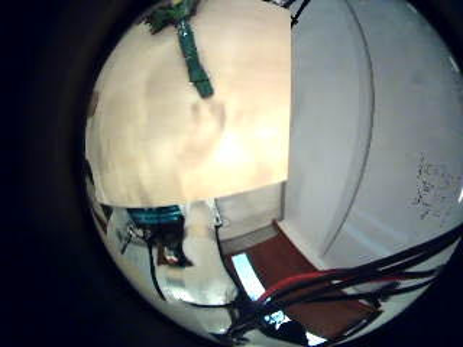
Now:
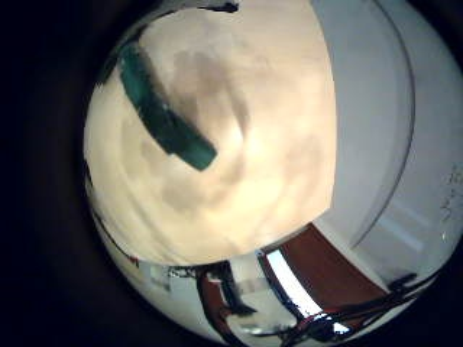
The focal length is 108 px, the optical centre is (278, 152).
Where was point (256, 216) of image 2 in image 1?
[221, 151]
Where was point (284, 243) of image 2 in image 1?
[251, 248]
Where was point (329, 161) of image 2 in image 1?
[283, 130]
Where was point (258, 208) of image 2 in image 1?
[224, 144]
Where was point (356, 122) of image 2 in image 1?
[324, 128]
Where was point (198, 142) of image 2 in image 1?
[208, 84]
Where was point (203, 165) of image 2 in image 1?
[205, 95]
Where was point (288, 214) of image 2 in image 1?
[246, 163]
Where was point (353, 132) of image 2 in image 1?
[321, 136]
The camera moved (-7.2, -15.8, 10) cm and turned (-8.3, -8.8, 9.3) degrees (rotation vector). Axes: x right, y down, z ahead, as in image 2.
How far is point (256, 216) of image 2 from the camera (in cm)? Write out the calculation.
Same point in image 1: (221, 151)
Lens distortion: too large to triangulate
Depth by eye ≈ 20.6 cm
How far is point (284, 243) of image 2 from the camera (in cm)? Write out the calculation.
Same point in image 1: (251, 248)
Lens distortion: too large to triangulate
Depth by eye ≈ 127.8 cm
